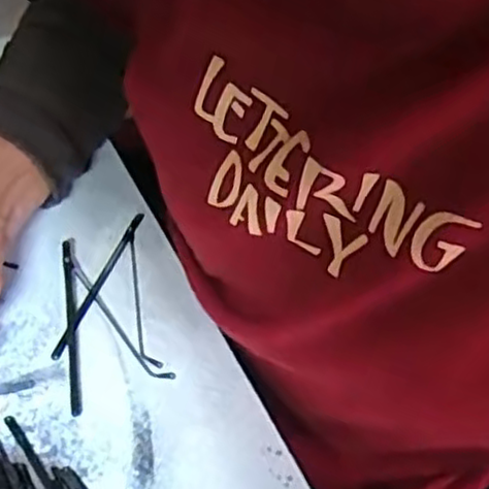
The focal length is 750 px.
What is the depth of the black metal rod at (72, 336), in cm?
38.0
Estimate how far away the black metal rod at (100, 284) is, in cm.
39.8
